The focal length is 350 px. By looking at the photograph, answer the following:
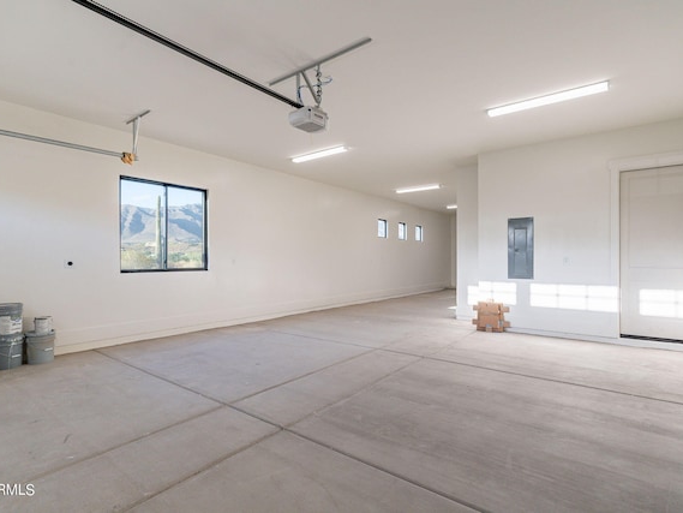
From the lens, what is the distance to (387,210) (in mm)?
11967

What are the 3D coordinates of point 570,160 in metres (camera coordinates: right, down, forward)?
(3.86, -1.62, 6.02)

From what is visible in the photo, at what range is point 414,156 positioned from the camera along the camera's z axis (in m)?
7.19

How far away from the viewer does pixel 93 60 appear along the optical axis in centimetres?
352

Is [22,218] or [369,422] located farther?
[22,218]

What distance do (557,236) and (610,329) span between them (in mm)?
1677

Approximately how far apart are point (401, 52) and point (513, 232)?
434 cm

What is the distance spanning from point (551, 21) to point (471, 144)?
3398mm

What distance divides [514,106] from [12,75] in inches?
237

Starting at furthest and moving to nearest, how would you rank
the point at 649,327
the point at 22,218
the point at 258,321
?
the point at 258,321 → the point at 649,327 → the point at 22,218

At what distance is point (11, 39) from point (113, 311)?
12.2ft

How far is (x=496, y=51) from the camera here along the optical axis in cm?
348

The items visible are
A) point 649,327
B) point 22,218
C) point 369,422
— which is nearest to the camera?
point 369,422

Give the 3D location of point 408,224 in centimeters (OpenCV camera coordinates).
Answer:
(249, -121, 1316)

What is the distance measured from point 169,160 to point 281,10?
4.19 m

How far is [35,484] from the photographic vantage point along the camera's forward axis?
2055 mm

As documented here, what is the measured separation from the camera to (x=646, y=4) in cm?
285

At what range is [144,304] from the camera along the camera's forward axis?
5811 mm

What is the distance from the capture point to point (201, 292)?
661 cm

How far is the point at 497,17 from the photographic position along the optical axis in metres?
2.98

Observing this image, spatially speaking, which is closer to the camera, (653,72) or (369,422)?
(369,422)

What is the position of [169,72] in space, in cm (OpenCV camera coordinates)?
(-188, -201, 378)
